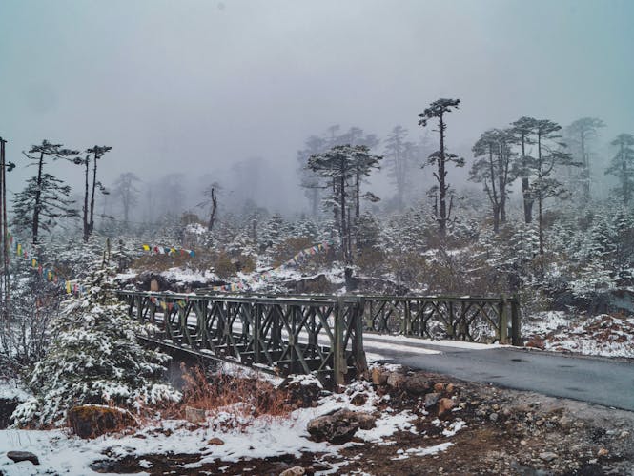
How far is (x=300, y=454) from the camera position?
6.15m

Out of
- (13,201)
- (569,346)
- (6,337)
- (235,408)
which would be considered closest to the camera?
(235,408)

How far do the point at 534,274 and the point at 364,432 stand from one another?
22958 mm

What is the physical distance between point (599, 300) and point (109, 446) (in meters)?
23.9

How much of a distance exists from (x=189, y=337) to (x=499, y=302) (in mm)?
9975

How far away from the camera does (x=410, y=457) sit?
567 centimetres

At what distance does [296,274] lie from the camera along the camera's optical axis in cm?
3510

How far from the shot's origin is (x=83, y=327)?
11340 millimetres

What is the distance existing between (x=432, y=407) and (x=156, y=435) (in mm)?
4466

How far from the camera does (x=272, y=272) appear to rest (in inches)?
1394

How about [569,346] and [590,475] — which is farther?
[569,346]

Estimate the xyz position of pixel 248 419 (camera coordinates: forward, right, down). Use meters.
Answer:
(7.12, -1.10, 2.91)

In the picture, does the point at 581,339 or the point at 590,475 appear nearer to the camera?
the point at 590,475

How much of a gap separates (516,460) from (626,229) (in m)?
31.4

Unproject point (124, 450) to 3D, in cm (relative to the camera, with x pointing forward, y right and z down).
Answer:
(594, -259, 286)

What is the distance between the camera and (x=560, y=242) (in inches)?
1262

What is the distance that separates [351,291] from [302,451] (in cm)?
2438

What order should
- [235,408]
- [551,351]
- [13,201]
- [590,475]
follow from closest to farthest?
[590,475]
[235,408]
[551,351]
[13,201]

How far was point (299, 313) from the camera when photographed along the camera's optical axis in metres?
10.9

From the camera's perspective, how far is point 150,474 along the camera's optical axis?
530cm

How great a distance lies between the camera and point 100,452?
5.86m

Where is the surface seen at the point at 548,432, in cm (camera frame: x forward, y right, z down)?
(570, 294, 247)
